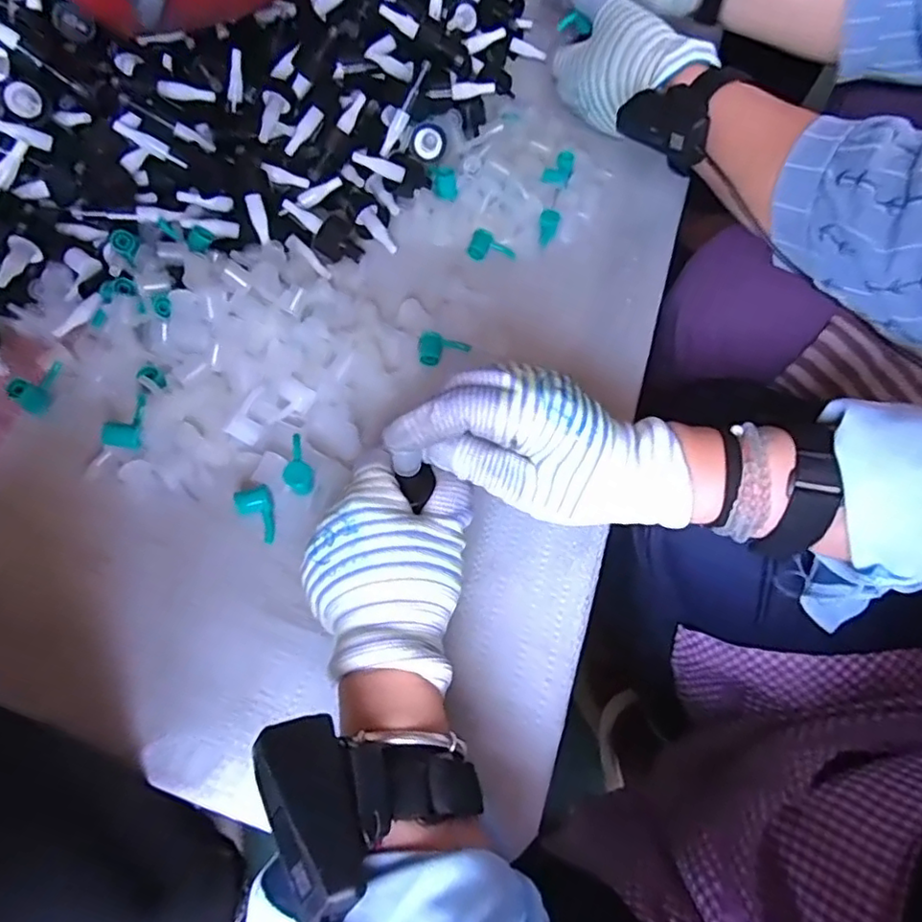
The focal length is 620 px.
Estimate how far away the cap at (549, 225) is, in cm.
51.3
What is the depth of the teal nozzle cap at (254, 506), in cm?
38.4
